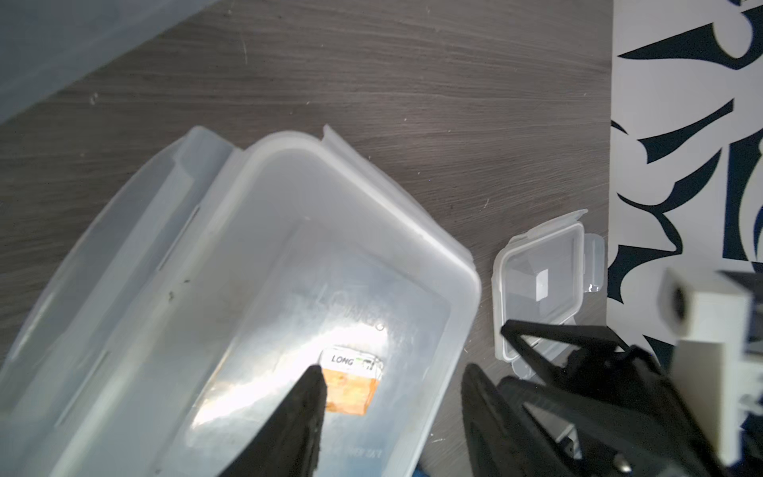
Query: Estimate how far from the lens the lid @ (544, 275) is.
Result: Roughly 15.0 inches
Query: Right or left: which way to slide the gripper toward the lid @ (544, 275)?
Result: Right
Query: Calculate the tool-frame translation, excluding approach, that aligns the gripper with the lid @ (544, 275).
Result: 8.8 inches right, then 5.5 inches down
